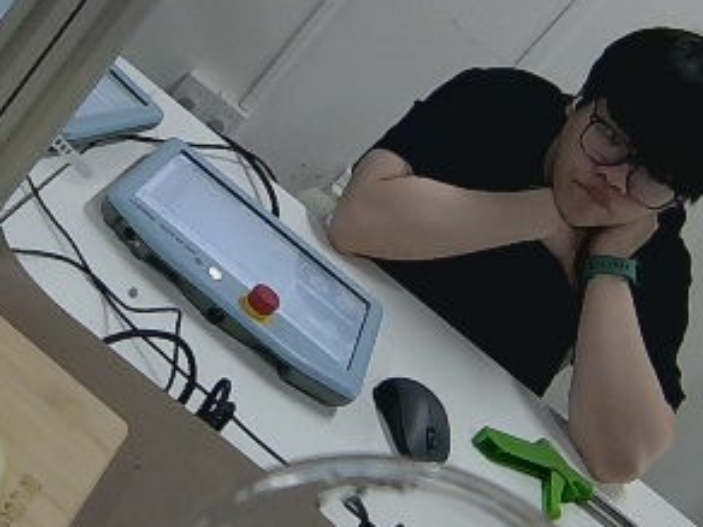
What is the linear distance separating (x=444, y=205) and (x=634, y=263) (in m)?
0.253

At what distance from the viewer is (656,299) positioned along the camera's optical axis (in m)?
1.446

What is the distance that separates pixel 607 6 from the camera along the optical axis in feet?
8.012

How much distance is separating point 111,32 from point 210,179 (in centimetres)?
58.4

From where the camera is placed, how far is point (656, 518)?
140.1cm

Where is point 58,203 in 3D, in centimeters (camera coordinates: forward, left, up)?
(98.1, 26.2, 5.3)

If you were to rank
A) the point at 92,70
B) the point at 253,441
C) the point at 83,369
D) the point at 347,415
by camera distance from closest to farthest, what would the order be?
1. the point at 92,70
2. the point at 83,369
3. the point at 253,441
4. the point at 347,415

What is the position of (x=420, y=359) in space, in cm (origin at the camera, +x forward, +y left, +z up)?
(126.8, -7.5, -10.6)

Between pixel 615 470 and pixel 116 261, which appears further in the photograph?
pixel 615 470

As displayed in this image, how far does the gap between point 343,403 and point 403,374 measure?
18.5 cm

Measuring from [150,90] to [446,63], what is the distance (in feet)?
4.378

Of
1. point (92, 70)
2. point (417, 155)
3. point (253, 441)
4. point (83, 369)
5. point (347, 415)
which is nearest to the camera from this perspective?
point (92, 70)

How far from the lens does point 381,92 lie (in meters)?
2.568

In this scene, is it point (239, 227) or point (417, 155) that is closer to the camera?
point (239, 227)

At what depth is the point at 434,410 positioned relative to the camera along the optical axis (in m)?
1.118

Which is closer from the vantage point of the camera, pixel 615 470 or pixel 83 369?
pixel 83 369

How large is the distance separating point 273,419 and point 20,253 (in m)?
0.255

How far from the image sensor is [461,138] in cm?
139.1

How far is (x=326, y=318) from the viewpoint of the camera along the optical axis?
110.8 cm

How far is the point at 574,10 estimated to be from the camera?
244.6 cm

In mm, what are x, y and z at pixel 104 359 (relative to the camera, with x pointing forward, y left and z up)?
(668, 148, -58)

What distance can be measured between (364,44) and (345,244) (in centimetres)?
128.3

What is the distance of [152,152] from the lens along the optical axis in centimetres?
111.7
